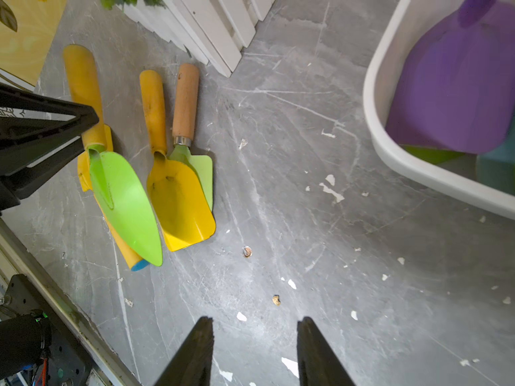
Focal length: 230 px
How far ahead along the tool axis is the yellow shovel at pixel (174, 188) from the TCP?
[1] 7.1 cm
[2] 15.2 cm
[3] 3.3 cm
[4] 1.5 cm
2
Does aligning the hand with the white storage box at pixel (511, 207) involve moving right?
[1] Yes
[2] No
1
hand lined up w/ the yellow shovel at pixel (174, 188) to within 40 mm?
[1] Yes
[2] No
2
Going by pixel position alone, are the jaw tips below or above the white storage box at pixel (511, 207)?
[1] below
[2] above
1
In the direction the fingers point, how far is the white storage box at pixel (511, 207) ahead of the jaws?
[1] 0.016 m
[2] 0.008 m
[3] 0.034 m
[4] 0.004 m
3
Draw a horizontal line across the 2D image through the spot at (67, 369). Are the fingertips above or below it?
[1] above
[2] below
1
